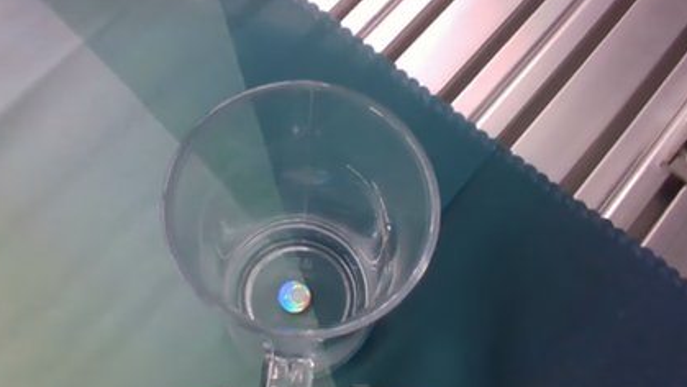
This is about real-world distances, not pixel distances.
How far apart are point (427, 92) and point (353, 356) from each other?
0.149 metres

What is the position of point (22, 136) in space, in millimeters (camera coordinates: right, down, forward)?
(-169, -30, 383)

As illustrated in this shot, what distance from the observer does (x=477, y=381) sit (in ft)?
1.151

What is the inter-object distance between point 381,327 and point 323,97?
136 millimetres

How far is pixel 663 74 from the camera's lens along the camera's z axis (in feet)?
1.392

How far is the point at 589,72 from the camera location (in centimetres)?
42.2

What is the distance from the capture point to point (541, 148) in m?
0.401

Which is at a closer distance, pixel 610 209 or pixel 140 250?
pixel 140 250

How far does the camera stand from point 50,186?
1.226 feet

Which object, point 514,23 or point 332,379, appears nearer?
point 332,379

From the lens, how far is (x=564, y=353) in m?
0.359

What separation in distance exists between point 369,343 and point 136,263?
0.121 m

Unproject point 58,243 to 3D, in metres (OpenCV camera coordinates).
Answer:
(-0.142, 0.025, 0.362)

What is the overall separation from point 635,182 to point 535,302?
0.089 meters

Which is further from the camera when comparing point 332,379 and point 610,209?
point 610,209

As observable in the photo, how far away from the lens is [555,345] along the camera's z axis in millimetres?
360

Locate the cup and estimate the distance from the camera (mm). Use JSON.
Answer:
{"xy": [300, 218], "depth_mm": 358}

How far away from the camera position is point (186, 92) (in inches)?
15.71
